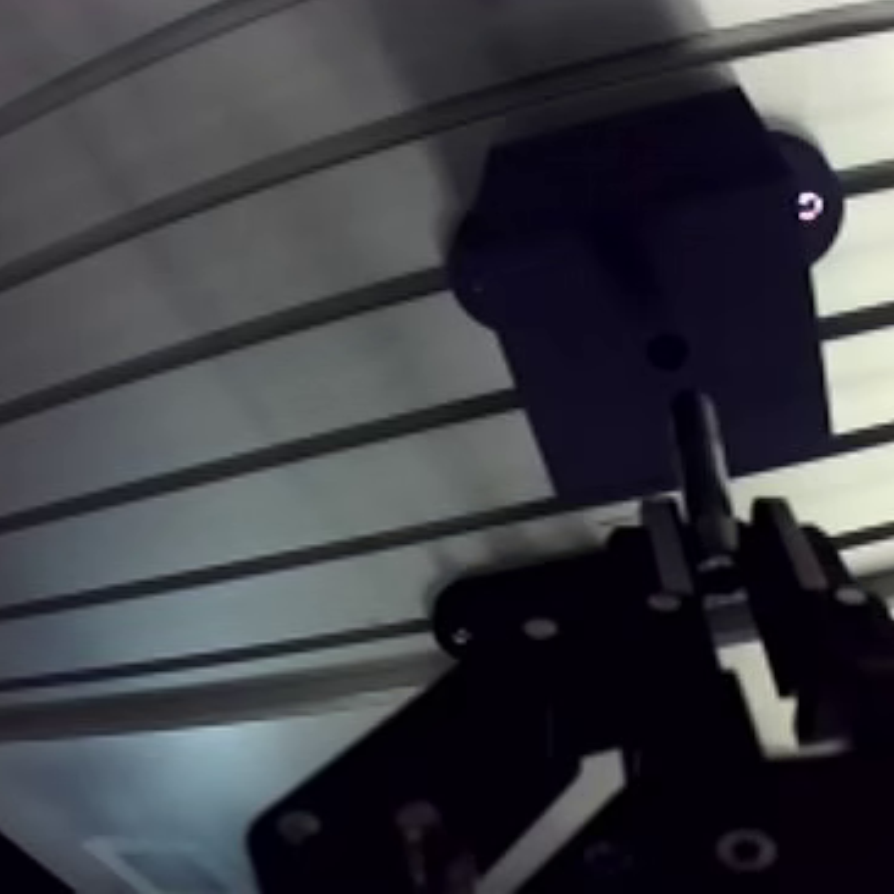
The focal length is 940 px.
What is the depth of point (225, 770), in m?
0.441
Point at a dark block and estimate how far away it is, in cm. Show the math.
Position in the image: (655, 282)
Opposite edges: (494, 334), (814, 263)
Span in the image = sqrt((814 - 494)^2 + (334 - 263)^2) = 328 px
Real span: about 7.5 cm
Distance = focal length * real span / span in the image = 940 * 7.5 / 328 = 21.5 cm
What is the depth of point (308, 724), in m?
0.408
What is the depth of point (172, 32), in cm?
23.5
